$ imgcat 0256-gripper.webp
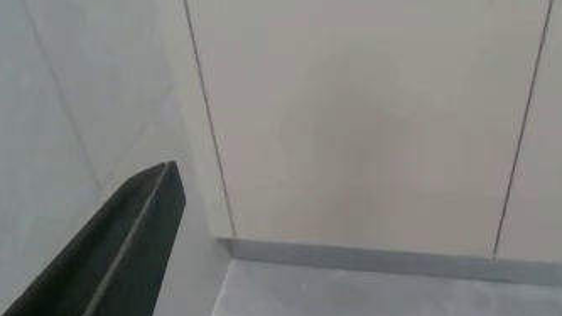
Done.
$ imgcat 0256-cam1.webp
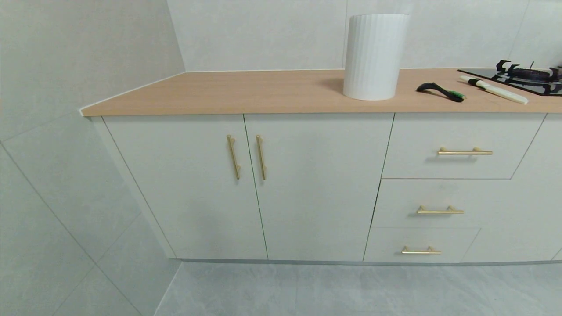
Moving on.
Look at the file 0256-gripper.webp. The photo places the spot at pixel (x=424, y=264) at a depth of 89.0 centimetres.
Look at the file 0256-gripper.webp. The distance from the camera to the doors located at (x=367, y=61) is 64.0 centimetres.
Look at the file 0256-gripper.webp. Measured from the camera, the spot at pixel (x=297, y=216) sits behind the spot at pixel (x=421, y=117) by 13.7 centimetres.
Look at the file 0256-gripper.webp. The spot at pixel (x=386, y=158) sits 71.8 centimetres from the camera.
